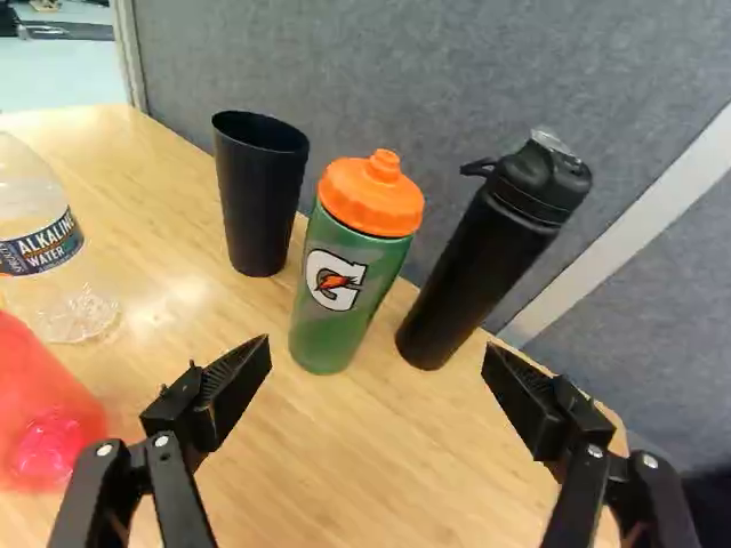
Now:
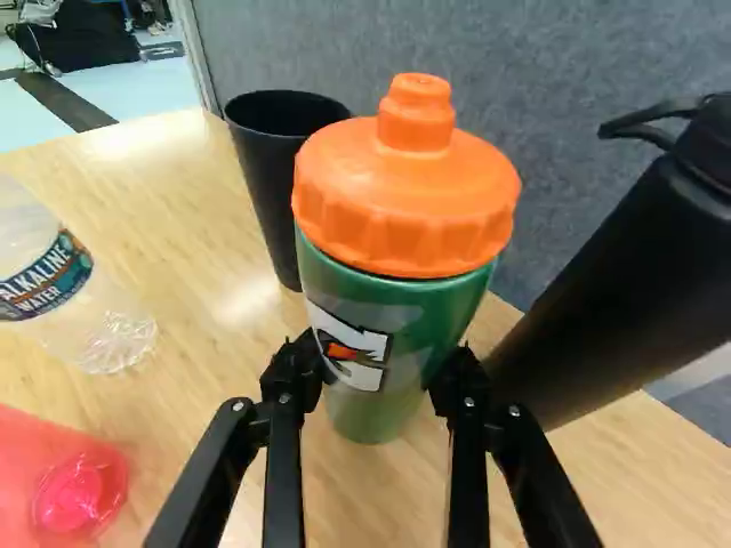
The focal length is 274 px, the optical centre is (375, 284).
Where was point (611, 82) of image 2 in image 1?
[471, 141]
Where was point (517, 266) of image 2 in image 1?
[421, 256]
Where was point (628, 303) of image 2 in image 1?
[470, 257]
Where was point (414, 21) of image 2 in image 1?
[349, 77]
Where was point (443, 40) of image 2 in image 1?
[370, 96]
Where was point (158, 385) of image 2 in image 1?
[125, 351]
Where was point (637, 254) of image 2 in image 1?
[471, 231]
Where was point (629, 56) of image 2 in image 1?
[479, 127]
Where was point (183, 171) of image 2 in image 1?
[118, 166]
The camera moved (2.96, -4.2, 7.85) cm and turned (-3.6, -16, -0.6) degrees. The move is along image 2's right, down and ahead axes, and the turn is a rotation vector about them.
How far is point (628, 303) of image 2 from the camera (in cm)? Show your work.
Same point in image 1: (470, 257)
Lens distortion: small
With the camera's turn undone = (470, 257) rotated by (3.6, 16, 0.6) degrees = (570, 235)
Disparity in y = 235 - 303 = -68 px
Pixels from centre = 235 - 284 = -49 px
Depth = (focal length * move down - pixels from centre * move ahead) / disparity = (274 * (-4.2) - (-49) * 7.85) / (-68) = (-1150.8 - (-384.65)) / (-68) = -766.15 / (-68) = 11.3 cm
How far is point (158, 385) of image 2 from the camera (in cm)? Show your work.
Same point in image 1: (125, 351)
Lens distortion: small
With the camera's turn undone = (125, 351) rotated by (3.6, 16, 0.6) degrees = (241, 321)
Disparity in x = 241 - 158 = 83 px
Pixels from centre = 241 - 375 = -134 px
Depth = (focal length * move right - pixels from centre * move ahead) / disparity = (274 * 2.96 - (-134) * 7.85) / 83 = (811.04 - (-1051.9)) / 83 = 1862.94 / 83 = 22.4 cm
